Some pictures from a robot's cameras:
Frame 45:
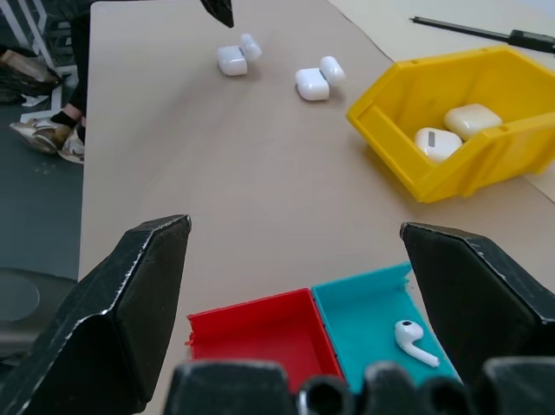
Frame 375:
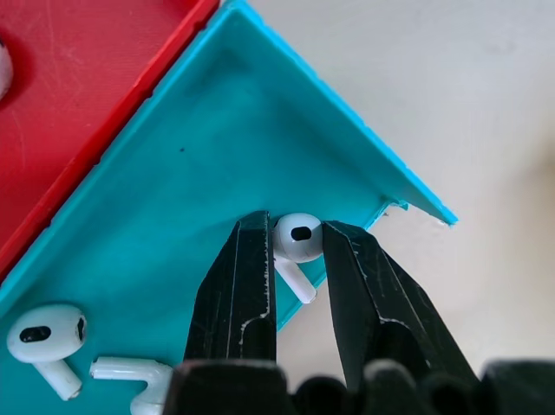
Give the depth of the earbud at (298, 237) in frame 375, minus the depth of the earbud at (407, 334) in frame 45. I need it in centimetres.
-10 cm
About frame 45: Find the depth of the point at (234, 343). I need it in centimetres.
20 cm
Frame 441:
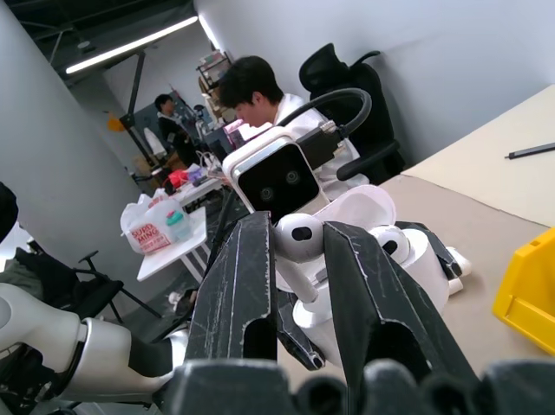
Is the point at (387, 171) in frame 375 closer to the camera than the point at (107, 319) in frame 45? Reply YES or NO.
NO
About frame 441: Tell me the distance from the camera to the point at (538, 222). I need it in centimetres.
40 cm
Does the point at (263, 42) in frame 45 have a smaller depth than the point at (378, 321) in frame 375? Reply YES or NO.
NO
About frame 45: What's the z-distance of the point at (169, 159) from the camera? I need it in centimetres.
30 cm
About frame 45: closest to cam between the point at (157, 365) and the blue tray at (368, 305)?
the point at (157, 365)
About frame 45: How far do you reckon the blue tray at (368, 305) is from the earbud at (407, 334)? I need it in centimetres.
3 cm
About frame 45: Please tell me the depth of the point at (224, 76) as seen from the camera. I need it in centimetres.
40 cm
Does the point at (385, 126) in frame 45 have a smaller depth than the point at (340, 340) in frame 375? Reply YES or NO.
NO
